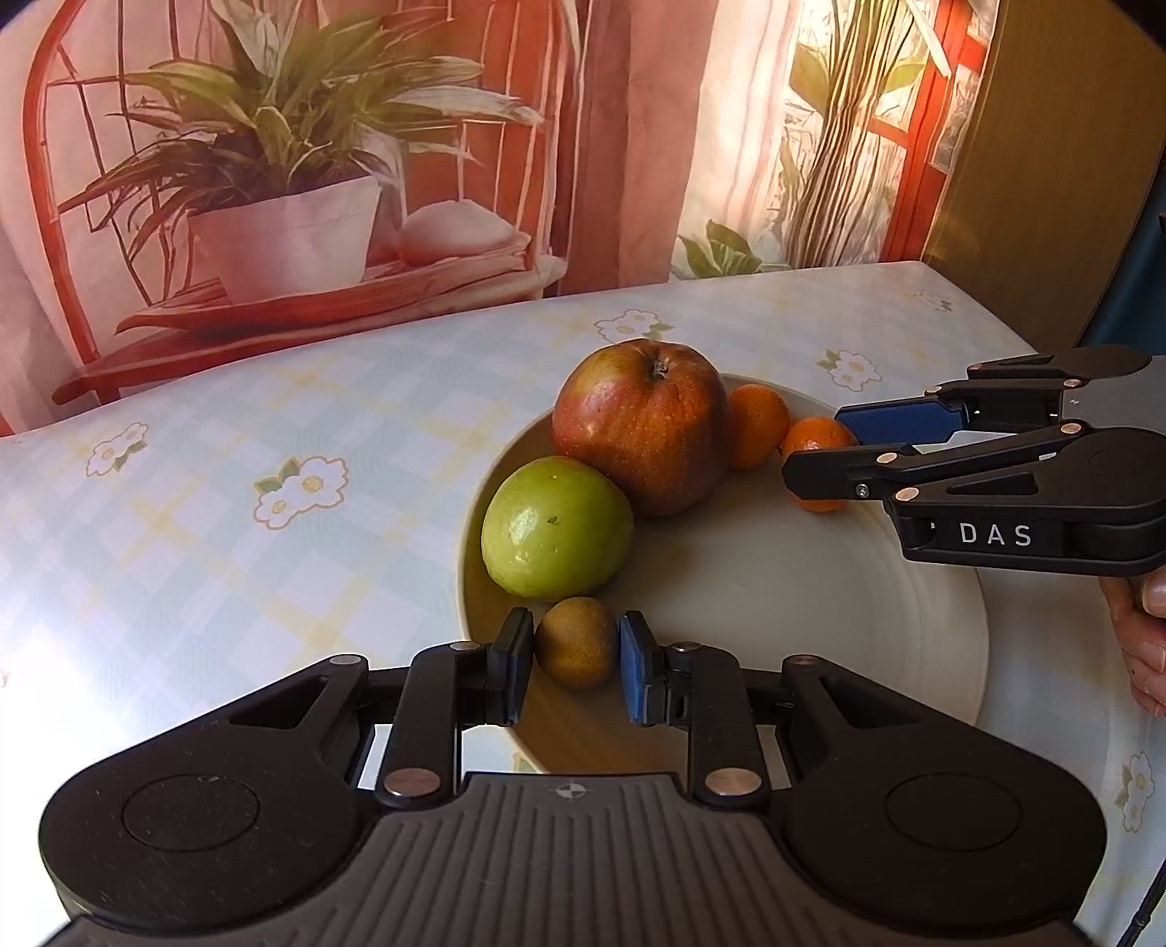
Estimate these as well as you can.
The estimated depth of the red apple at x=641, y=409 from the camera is 7 inches.
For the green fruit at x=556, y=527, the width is 2 inches.
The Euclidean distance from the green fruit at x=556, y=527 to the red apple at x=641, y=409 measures 2 inches.
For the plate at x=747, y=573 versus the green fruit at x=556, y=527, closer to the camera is the green fruit.
